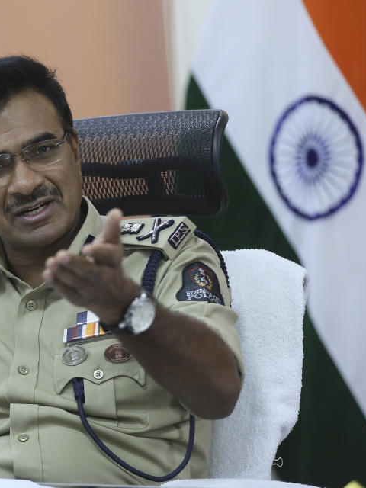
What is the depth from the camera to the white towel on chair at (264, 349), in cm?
391.5
